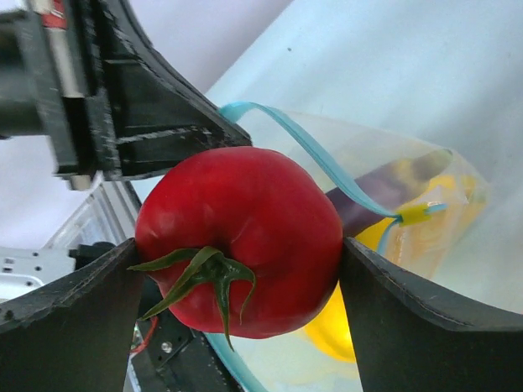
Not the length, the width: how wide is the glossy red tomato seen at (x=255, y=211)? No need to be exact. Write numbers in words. Seven centimetres.
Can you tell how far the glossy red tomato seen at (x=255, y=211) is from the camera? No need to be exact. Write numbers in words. Twelve centimetres.
